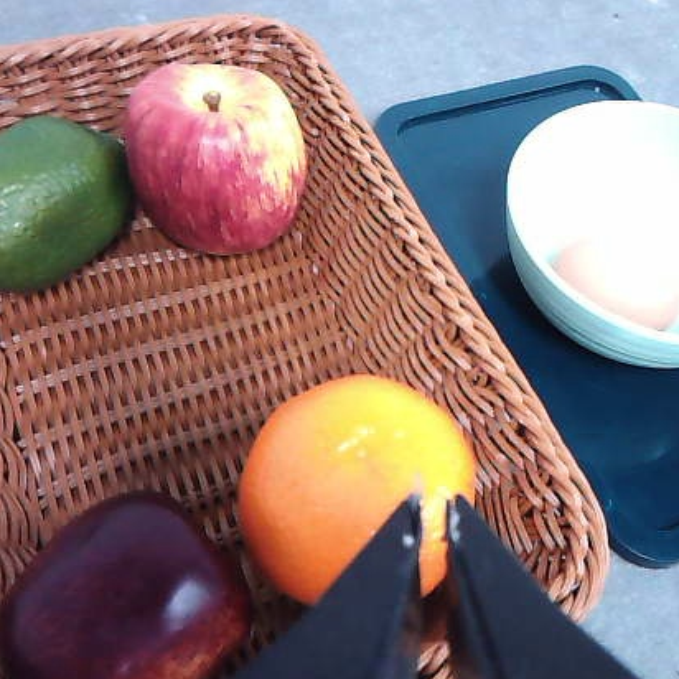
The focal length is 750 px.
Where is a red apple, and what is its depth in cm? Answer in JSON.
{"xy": [213, 135], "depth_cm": 28.1}
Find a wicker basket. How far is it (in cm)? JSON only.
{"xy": [135, 374], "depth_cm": 29.9}
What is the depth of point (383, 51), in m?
0.449
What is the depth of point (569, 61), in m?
0.472
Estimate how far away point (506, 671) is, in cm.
7.7
